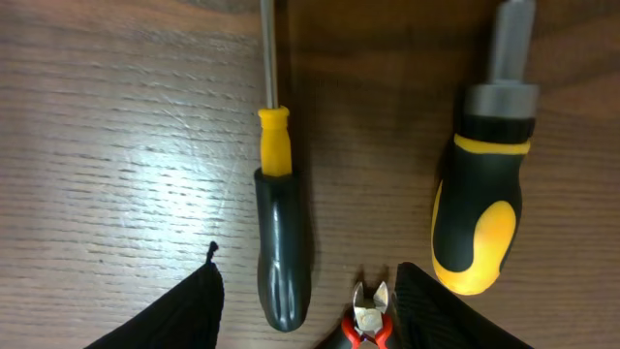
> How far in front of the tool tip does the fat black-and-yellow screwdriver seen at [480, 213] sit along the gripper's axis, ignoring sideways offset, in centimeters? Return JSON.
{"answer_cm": 2.5}
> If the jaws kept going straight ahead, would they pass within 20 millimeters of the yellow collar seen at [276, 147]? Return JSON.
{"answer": false}
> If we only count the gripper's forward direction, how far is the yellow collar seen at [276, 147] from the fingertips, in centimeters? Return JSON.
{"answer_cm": 3.4}
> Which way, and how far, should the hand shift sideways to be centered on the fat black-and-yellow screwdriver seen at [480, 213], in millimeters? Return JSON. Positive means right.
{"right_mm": 62}
